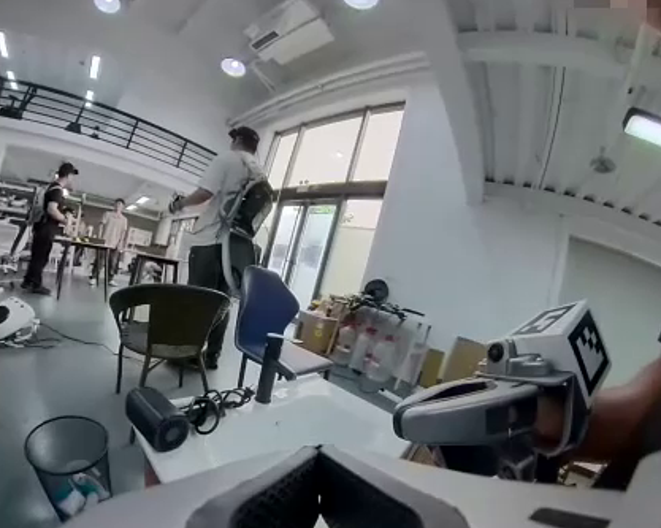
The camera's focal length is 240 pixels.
Pixel <409, 278> lies at roughly 3.05 meters from the camera.
Relative to the camera, pixel <268, 113> sits at a depth of 5.46 meters.
The camera's distance to pixel <525, 222> is greater than its distance to pixel <229, 233> by 0.99 meters.
From where the picture was taken, pixel <130, 419> is about 0.26 meters away.
Pixel <316, 153> is at a depth of 4.99 meters.
